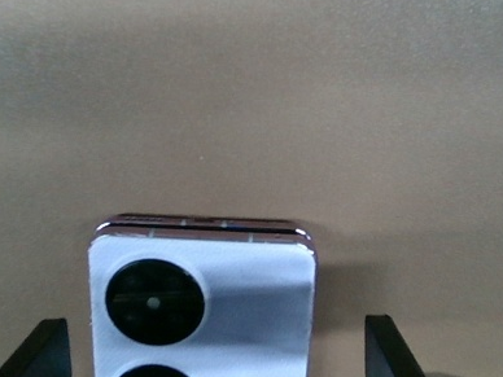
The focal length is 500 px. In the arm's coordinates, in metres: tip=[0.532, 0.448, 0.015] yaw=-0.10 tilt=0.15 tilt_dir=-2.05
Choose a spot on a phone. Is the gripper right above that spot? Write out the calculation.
Phone: pixel (206, 334)
Going straight down, the gripper lands at: (217, 325)
Offset right in the image ≈ -0.003 m
Offset up in the image ≈ 0.001 m
Image right, in the arm's axes = (cos(yaw), sin(yaw)) = (cos(-0.10), sin(-0.10)) = (0.995, -0.100)
Image up, in the arm's axes = (-sin(yaw), cos(yaw)) = (0.100, 0.995)
Move = offset right * image right + offset up * image up = -0.003 * (0.995, -0.100) + 0.001 * (0.100, 0.995) = (-0.003, 0.001) m
Goal = tip + move = (0.532, 0.448) + (-0.003, 0.001) = (0.529, 0.449) m
Length of the move = sqrt((-0.003)^2 + 0.001^2) = 0.003 m
Lined up (within 0.02 m)? 0.003 < 0.02, so yes
